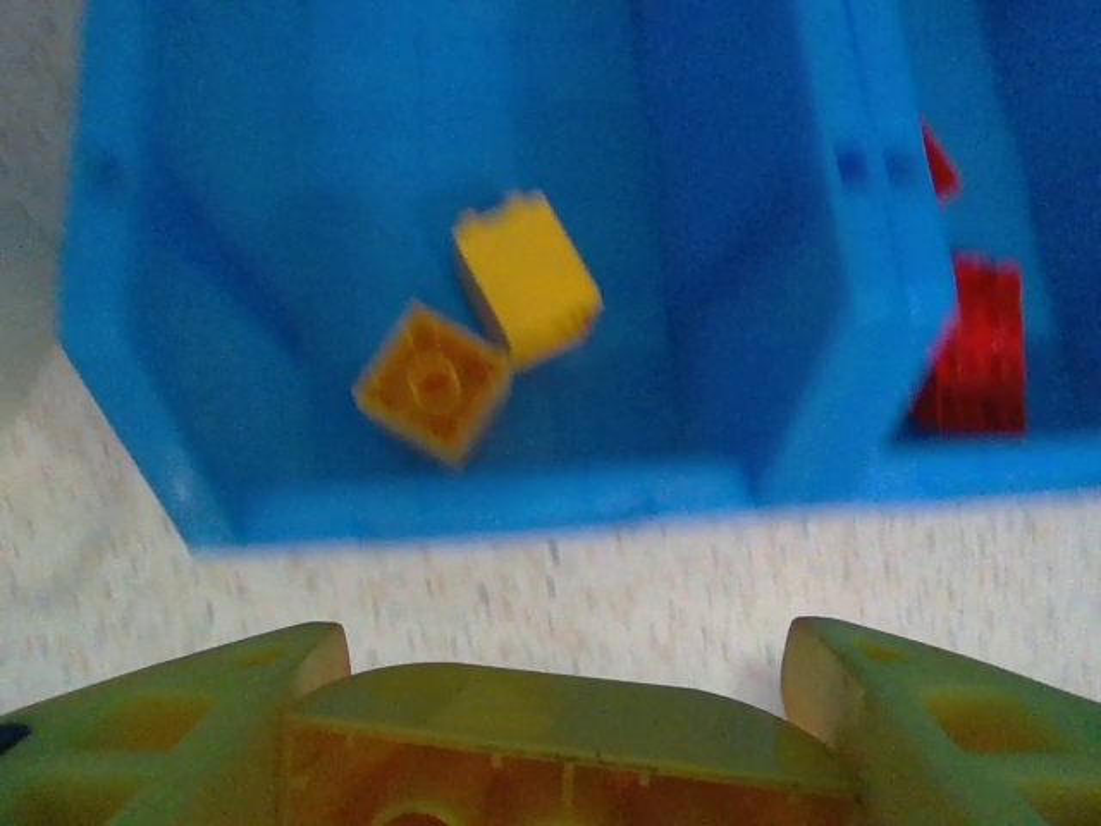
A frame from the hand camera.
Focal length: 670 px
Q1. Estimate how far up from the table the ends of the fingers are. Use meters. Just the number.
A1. 0.128

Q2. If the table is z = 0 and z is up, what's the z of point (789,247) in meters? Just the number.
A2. 0.098

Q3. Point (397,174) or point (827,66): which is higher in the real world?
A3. point (827,66)

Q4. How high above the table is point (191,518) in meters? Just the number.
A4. 0.065

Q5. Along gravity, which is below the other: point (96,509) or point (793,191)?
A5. point (96,509)

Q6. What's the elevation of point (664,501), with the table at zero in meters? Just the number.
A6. 0.058

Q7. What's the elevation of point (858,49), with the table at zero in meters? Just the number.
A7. 0.113

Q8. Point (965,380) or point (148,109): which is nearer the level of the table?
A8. point (965,380)

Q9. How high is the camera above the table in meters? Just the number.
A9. 0.225

